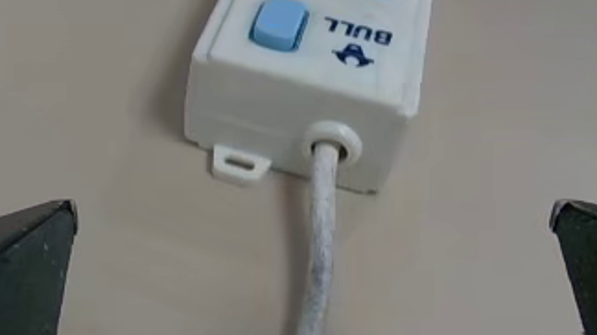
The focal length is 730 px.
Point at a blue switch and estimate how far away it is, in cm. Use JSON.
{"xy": [282, 19], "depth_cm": 17.7}
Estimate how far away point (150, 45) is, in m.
0.22
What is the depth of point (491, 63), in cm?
23.1
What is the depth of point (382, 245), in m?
0.18
